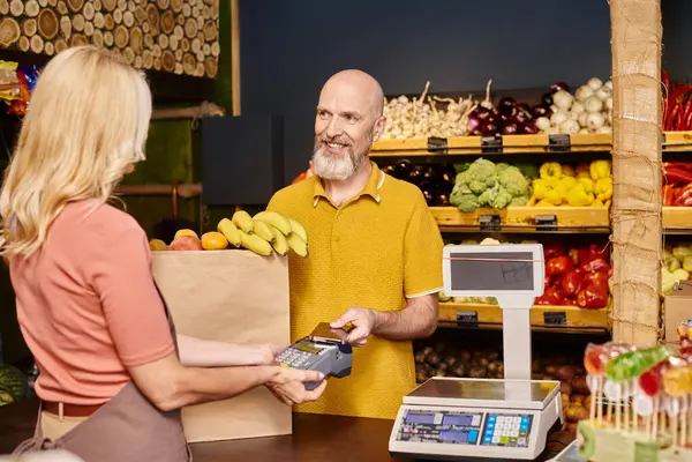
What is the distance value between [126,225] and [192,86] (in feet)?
15.8

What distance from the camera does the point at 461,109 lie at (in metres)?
5.87

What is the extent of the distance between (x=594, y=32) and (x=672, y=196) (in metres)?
1.27

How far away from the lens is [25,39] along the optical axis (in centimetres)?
489

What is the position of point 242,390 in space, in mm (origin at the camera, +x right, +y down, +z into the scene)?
(-224, 346, 2025)

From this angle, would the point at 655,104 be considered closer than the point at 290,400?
No

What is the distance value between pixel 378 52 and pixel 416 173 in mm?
1134

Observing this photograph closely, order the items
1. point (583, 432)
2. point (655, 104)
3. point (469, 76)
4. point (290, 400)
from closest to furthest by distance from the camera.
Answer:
1. point (583, 432)
2. point (290, 400)
3. point (655, 104)
4. point (469, 76)

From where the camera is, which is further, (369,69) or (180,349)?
(369,69)

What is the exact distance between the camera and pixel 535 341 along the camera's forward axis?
229 inches

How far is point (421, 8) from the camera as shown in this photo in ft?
20.5

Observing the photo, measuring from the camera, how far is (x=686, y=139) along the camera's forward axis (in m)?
4.97

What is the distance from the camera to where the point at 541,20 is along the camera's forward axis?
235 inches

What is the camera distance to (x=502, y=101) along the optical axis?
5.73 metres

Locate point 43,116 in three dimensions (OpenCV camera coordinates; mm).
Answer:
(-571, -216, 1762)

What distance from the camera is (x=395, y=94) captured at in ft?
20.5

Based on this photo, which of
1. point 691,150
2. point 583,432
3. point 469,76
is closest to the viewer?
point 583,432

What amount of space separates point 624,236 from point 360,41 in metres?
3.88

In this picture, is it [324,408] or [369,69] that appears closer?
[324,408]

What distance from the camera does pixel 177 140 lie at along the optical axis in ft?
22.5

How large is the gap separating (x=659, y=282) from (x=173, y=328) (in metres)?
1.57

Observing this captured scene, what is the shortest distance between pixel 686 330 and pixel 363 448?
0.87 metres

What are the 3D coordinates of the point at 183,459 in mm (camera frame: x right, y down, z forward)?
(-350, 492, 2018)
